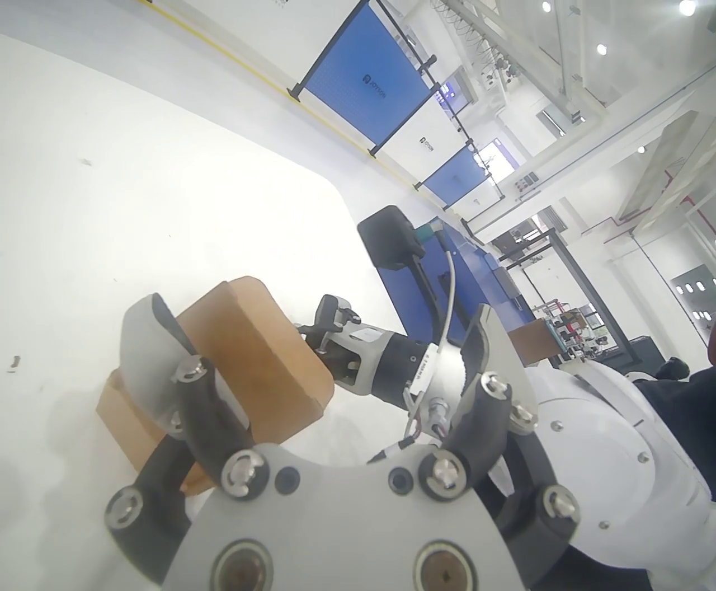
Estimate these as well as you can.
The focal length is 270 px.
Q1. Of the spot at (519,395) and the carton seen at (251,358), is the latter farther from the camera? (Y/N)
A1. Y

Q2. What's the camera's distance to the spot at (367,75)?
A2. I'd say 2.800 m.

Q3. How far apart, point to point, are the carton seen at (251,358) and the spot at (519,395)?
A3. That's roughly 0.102 m.

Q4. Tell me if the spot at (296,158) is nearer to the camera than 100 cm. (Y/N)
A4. N

